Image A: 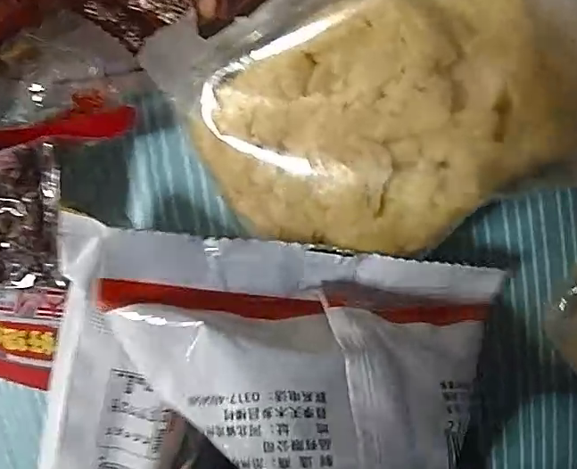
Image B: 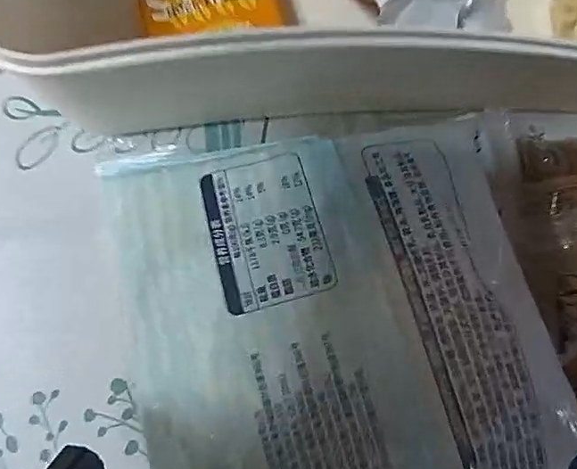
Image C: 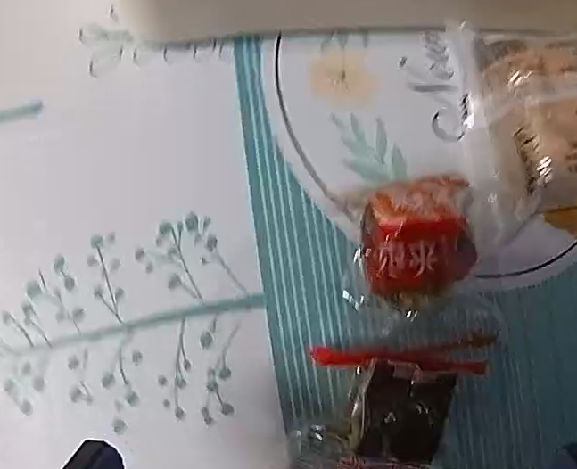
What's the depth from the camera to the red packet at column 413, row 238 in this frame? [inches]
About 8.1 inches.
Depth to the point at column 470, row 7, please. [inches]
About 9.1 inches.
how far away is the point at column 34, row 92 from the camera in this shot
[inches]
About 8.7 inches.
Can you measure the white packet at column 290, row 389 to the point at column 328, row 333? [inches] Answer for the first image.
About 0.6 inches.
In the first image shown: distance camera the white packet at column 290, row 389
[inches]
About 4.1 inches.
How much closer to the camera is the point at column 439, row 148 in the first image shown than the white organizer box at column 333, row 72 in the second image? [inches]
0.8 inches.
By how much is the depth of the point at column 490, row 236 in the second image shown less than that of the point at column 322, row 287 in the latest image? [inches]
2.8 inches.
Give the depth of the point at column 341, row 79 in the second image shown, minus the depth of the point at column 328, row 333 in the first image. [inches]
1.2 inches.
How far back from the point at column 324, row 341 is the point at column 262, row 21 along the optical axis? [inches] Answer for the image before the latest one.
About 1.4 inches.
